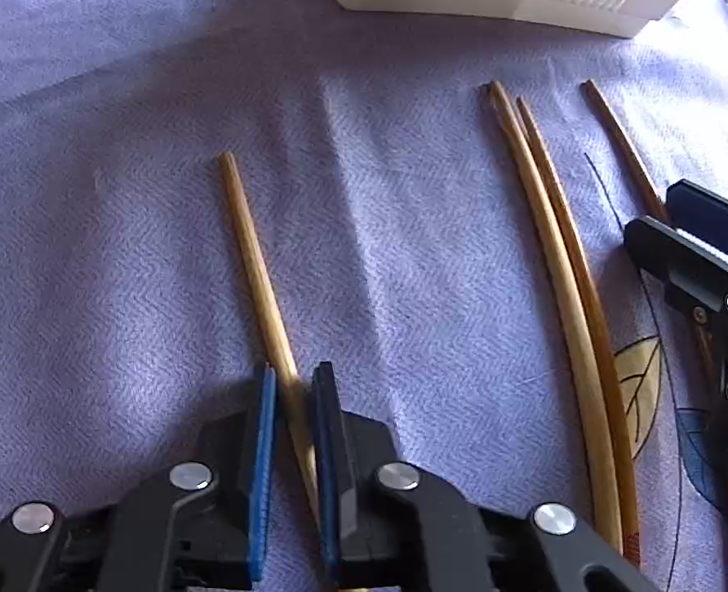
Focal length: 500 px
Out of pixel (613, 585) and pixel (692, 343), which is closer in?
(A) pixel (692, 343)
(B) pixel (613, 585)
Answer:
B
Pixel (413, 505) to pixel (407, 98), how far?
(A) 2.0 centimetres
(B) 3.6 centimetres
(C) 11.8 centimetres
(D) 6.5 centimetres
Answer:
C
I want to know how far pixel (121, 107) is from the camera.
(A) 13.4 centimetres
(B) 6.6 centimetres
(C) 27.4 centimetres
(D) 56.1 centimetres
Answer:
A
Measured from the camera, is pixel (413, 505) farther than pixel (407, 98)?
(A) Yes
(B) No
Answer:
B
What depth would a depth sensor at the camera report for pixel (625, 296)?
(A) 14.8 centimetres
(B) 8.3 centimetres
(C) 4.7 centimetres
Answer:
A
